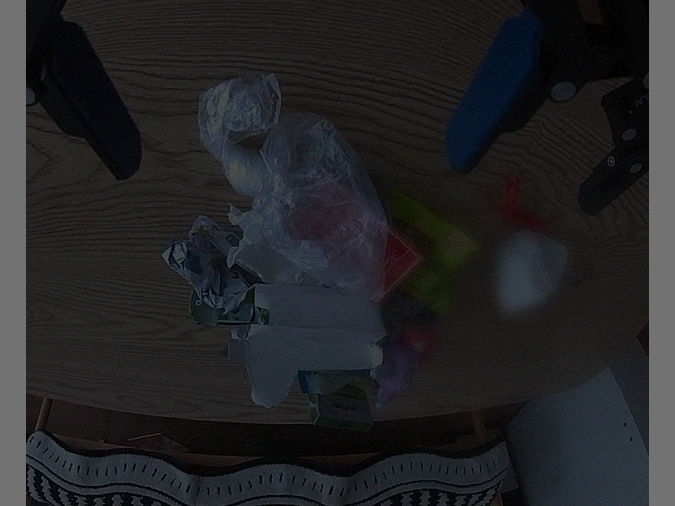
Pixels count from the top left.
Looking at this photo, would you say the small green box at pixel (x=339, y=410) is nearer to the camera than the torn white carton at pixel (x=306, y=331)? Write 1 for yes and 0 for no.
0
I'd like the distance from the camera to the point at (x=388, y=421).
Approx. 1460 mm
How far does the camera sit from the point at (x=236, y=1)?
Approx. 182 mm
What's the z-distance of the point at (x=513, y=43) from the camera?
Approx. 69 mm
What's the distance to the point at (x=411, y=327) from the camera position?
Approx. 300 mm
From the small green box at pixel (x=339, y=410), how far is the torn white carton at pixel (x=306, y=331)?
Approx. 95 mm
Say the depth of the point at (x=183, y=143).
Approx. 234 mm
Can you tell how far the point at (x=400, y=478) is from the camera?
Approx. 980 mm
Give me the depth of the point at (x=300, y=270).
Approx. 268 mm
